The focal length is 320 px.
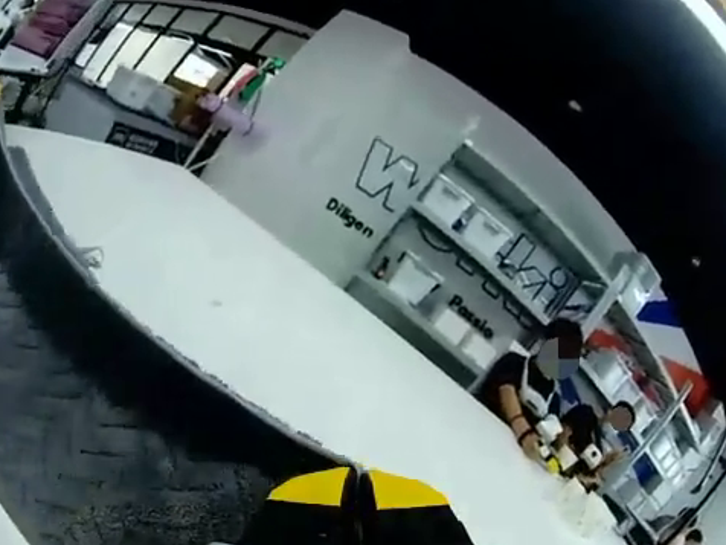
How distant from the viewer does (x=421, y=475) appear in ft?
1.173

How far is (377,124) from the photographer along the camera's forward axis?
8.487 feet

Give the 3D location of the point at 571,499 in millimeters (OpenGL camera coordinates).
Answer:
(576, -574, -567)

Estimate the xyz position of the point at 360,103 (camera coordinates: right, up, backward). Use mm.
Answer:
(-7, 1494, -2556)

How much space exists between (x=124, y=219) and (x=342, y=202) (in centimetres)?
233.4

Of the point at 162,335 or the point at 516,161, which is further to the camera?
the point at 516,161

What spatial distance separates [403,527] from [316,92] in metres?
3.002

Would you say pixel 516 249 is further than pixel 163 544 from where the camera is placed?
Yes

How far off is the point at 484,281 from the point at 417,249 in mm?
629

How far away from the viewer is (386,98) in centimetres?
254.7

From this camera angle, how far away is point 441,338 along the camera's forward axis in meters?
2.057

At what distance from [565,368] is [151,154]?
9.997 ft

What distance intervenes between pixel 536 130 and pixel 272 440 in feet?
10.140

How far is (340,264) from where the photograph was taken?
2.716 metres

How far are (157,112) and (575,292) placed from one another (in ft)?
12.859

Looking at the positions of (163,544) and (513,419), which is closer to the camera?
(163,544)

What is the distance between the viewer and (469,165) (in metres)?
2.305

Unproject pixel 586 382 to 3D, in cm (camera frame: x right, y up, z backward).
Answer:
(214.8, -94.4, -240.6)

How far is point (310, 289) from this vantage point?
0.760m

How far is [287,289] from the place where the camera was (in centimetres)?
65.2

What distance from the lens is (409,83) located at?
251.5 cm

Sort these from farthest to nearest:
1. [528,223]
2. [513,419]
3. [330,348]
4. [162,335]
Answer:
[528,223] → [513,419] → [330,348] → [162,335]

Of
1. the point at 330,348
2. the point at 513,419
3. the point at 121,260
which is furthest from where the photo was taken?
the point at 513,419
